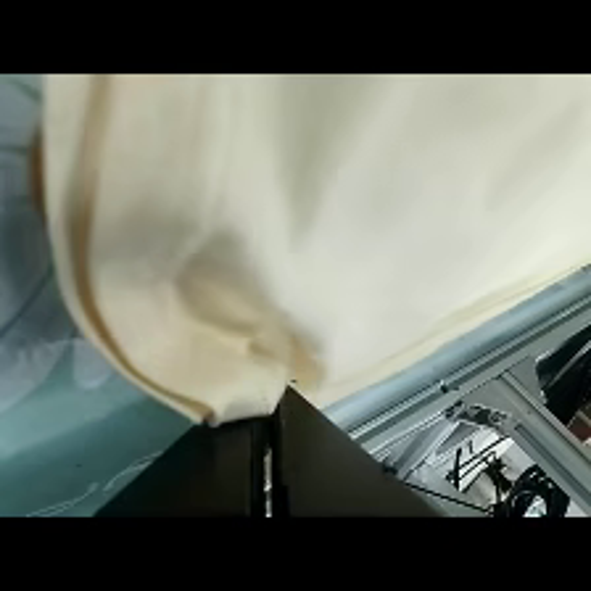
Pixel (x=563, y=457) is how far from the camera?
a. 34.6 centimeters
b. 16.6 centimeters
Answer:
a
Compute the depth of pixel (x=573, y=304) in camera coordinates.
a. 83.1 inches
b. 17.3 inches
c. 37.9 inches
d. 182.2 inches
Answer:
b
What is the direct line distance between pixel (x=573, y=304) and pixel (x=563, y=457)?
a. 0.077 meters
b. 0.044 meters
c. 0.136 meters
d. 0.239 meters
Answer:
c
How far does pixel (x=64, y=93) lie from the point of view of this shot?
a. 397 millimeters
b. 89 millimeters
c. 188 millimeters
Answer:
b
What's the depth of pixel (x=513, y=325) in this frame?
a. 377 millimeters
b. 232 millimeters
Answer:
a
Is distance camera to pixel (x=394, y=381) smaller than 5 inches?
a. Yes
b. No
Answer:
b
